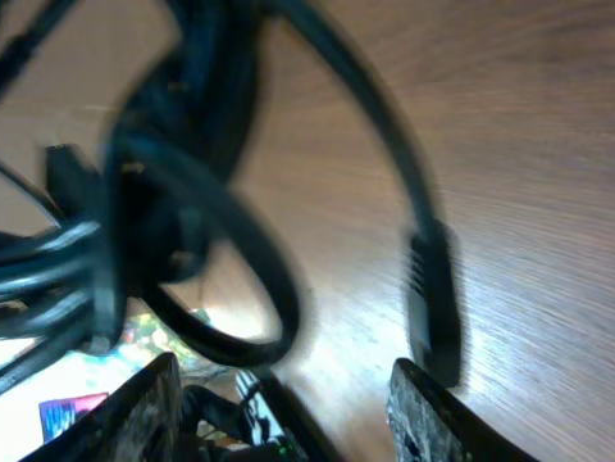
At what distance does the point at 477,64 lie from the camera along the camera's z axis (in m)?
0.222

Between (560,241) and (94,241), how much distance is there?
7.28 inches

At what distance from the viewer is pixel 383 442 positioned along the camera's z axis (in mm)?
307

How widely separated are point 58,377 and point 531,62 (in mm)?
2546

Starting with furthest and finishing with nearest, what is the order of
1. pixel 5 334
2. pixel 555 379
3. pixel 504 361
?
pixel 504 361 > pixel 555 379 > pixel 5 334

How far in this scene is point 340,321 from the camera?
1.178ft

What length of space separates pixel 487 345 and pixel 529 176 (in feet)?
0.294

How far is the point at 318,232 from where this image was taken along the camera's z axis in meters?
0.391

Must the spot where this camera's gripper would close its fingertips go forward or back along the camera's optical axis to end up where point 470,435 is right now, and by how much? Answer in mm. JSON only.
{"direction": "back", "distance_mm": 32}

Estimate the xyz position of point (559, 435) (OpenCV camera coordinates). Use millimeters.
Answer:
(112, 91, 190)

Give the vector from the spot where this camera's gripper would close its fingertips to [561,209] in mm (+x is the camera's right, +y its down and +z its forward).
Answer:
(115, -44, 91)

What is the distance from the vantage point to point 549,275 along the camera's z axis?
7.53 inches

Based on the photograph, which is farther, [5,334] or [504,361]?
[504,361]

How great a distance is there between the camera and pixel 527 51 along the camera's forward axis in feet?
0.647

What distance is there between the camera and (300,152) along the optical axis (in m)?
0.421

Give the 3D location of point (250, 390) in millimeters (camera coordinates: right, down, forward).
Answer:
(-69, 190, 493)

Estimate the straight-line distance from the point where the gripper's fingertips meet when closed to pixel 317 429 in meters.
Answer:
0.347

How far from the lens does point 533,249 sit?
0.198 metres

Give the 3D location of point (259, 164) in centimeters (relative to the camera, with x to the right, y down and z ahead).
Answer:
(-6.2, -8.4, 52.8)

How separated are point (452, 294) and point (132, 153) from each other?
0.085 meters

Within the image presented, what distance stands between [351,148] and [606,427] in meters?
0.233

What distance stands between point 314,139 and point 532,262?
23.8 centimetres

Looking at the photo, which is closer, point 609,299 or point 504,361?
point 609,299

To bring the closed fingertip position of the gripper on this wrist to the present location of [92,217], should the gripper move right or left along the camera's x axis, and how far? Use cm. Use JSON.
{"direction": "left", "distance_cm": 5.0}

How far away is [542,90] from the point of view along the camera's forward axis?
0.628 feet

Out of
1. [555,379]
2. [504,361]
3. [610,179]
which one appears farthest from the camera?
[504,361]

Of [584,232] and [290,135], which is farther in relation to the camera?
[290,135]
